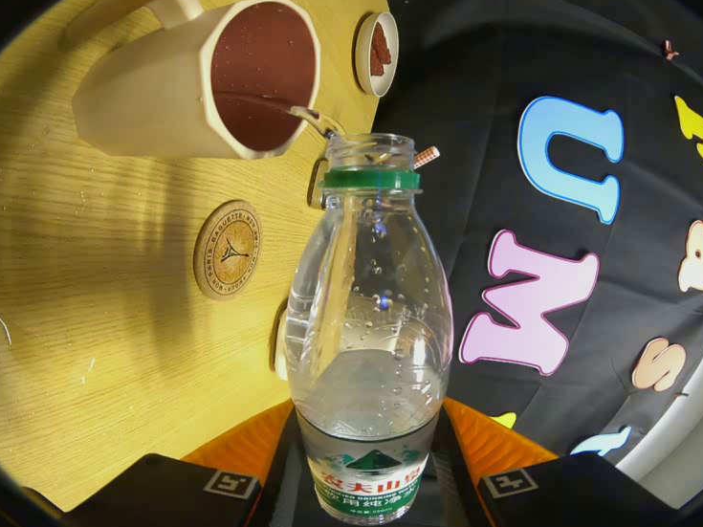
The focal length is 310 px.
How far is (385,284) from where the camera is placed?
0.297 feet

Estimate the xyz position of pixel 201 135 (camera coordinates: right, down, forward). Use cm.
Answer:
(-4.9, -4.7, 8.5)

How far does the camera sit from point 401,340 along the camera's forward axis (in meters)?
0.090

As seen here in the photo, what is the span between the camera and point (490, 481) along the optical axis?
0.202ft

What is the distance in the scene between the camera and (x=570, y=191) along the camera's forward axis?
0.549 m

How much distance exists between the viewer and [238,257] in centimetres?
27.9

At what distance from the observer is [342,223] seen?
9.4cm

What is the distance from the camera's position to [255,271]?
12.42 inches

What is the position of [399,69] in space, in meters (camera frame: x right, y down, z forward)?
(0.108, -0.554, 0.630)

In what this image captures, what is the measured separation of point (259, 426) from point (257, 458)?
0.025m

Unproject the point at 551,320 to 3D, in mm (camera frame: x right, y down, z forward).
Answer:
(447, 147, 592)

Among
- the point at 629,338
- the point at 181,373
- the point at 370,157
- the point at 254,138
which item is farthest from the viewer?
the point at 629,338

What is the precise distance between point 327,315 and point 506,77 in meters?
0.796

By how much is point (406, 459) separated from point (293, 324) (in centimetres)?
7.5

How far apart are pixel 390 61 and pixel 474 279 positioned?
0.581m

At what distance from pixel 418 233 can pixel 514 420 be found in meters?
0.826

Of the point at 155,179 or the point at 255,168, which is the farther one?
the point at 255,168

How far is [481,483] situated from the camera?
0.207ft

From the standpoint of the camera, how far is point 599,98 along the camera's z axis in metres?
0.488

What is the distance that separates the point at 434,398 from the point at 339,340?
0.044m

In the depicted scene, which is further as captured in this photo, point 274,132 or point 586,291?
point 586,291

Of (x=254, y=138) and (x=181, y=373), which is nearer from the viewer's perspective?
(x=254, y=138)

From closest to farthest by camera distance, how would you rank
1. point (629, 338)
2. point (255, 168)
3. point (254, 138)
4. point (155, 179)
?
1. point (254, 138)
2. point (155, 179)
3. point (255, 168)
4. point (629, 338)
